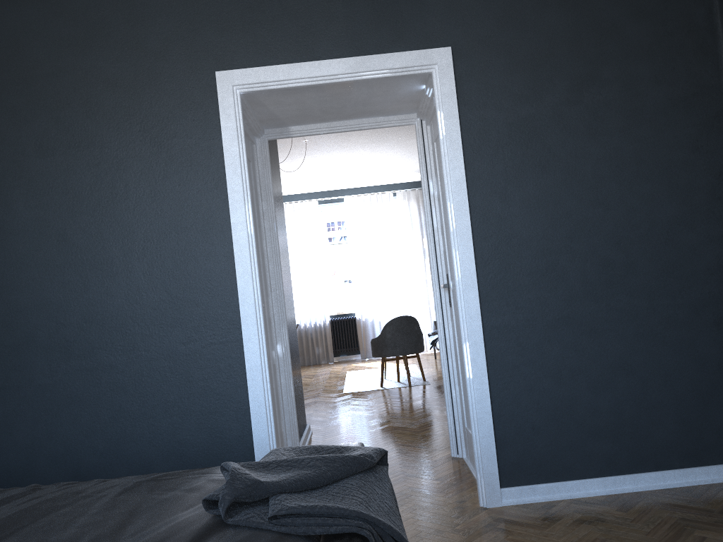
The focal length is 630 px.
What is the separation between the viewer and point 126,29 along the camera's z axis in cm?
313

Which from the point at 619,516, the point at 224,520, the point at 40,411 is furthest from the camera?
the point at 40,411

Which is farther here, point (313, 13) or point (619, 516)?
point (313, 13)

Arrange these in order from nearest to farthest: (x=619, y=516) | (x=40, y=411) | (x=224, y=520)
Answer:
(x=224, y=520), (x=619, y=516), (x=40, y=411)

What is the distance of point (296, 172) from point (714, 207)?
684 centimetres

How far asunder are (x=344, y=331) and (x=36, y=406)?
25.5 feet

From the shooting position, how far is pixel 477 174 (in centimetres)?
312

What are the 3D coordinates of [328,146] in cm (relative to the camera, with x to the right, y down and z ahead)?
(-41, -170, 789)

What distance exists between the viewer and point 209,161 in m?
3.12

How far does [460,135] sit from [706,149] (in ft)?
4.04

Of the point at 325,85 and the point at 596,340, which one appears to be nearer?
the point at 596,340

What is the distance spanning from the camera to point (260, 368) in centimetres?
307

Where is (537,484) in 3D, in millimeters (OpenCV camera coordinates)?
(867, 1002, 3082)

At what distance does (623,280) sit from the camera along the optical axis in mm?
3107

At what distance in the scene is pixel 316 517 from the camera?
56.7 inches

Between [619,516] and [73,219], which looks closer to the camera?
[619,516]

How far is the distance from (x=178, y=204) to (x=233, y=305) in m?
0.57

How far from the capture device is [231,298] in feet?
10.2

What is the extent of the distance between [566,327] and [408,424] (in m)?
2.33

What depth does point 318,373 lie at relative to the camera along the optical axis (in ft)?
30.5

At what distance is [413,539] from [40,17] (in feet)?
10.2

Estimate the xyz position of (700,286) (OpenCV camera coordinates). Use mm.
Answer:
(1681, 26, 3108)

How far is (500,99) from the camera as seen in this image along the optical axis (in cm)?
313
